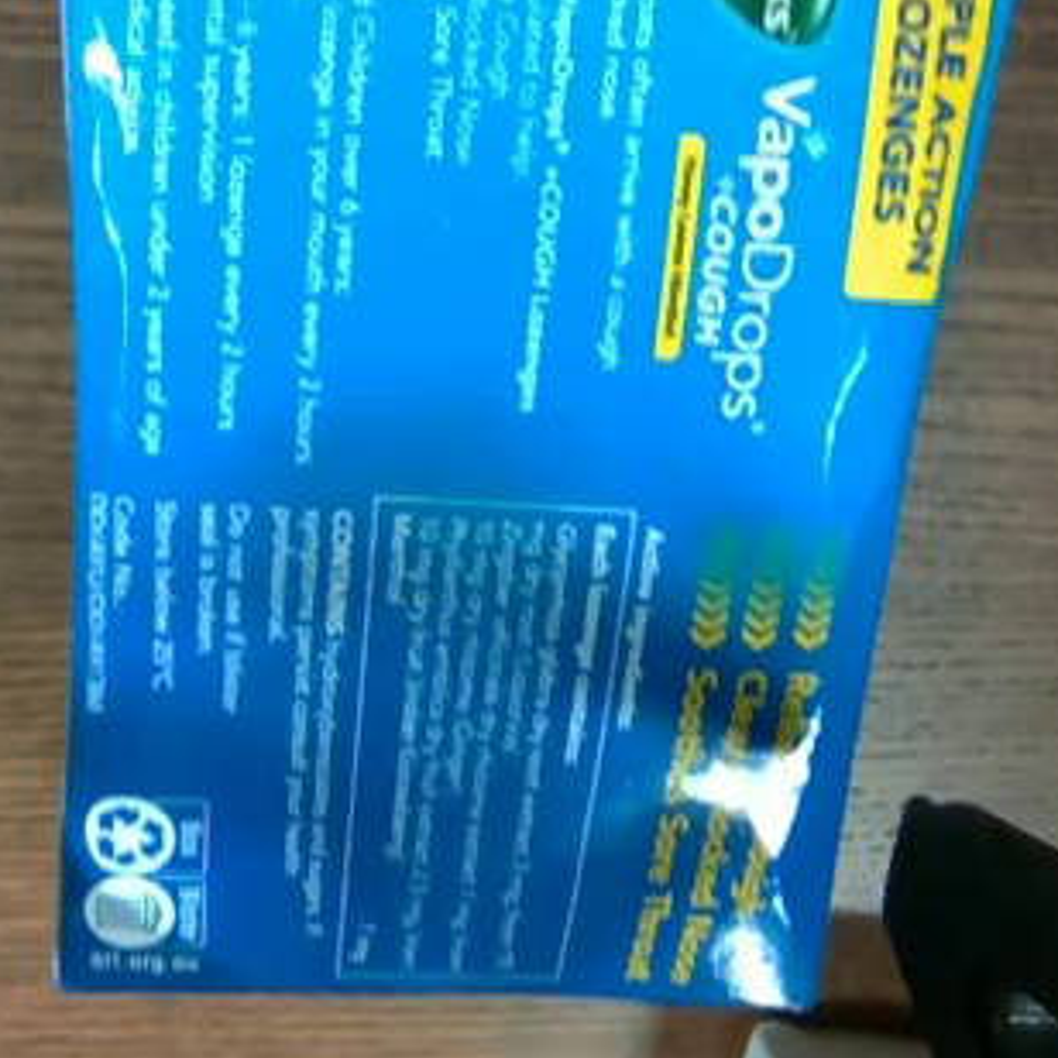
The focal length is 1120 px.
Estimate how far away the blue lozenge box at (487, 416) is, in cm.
10.2
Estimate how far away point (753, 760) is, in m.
0.110
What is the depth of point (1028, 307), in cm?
13.4
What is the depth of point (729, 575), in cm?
10.5
